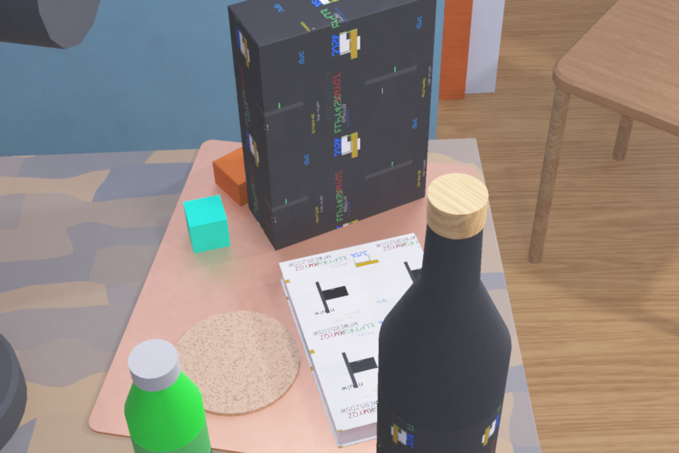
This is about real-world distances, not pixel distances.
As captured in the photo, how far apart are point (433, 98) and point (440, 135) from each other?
981 millimetres

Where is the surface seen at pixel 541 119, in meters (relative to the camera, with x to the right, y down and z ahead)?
(0.463, -0.246, 2.404)

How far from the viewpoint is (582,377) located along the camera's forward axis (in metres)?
1.884

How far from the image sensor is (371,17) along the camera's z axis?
789 millimetres

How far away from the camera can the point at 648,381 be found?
1877 mm

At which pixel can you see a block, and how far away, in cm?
(206, 224), 88.9 cm

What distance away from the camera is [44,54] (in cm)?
131.9

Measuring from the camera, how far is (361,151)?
87.8 centimetres

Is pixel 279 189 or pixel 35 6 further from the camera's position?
pixel 279 189

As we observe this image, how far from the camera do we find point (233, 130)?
55.82 inches

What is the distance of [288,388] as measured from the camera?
0.801 m

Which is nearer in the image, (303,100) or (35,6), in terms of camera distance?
(35,6)

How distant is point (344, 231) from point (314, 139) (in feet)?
0.371

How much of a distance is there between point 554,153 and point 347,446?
3.972 ft

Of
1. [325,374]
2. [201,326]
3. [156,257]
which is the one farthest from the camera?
[156,257]

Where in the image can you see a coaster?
(239,362)

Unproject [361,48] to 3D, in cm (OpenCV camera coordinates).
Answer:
(1.7, -13.6, 80.4)

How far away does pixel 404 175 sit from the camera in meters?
0.921

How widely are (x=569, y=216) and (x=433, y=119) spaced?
2.772ft
